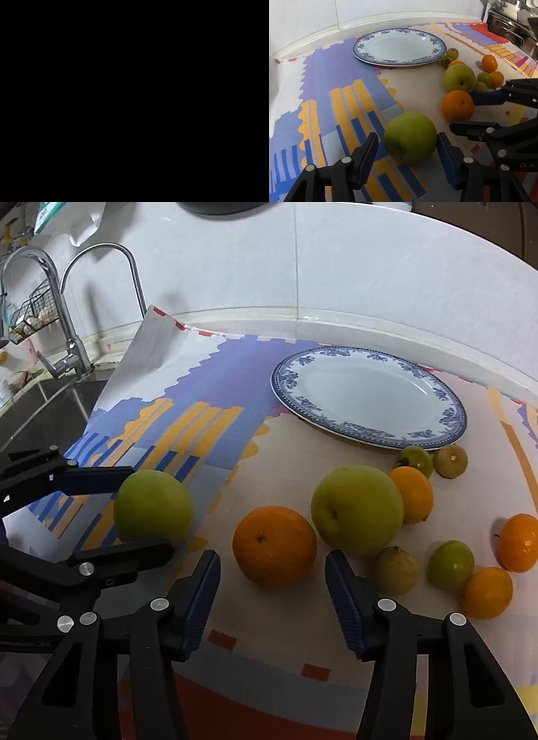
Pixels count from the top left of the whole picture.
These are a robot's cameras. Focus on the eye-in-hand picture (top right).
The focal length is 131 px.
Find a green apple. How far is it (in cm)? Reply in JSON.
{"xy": [410, 138], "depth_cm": 9.7}
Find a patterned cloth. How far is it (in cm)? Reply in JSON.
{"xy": [349, 93], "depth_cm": 18.7}
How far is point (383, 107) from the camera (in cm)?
17.1
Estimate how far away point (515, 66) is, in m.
0.293
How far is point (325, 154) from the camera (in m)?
0.122
